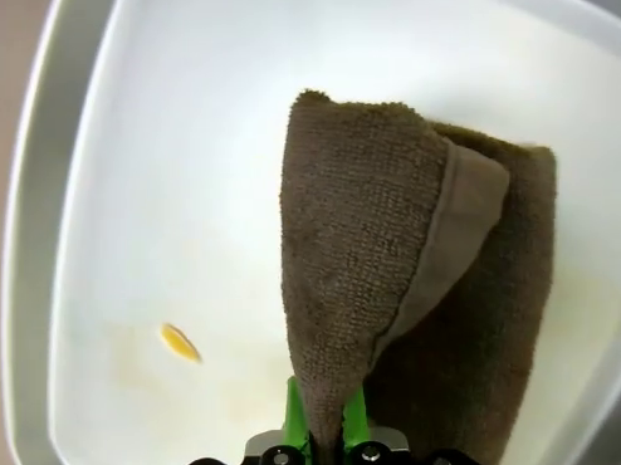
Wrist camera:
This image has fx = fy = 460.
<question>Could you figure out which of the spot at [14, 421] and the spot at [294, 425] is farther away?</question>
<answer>spot at [14, 421]</answer>
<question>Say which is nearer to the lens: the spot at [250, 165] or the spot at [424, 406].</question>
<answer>spot at [424, 406]</answer>
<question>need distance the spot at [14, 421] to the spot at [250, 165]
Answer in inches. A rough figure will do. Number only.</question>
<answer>8</answer>
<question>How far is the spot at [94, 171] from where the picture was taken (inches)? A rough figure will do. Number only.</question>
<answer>8</answer>
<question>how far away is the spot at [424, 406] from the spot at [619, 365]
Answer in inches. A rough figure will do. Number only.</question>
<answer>4</answer>
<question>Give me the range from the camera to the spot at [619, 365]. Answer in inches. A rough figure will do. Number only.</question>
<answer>6</answer>
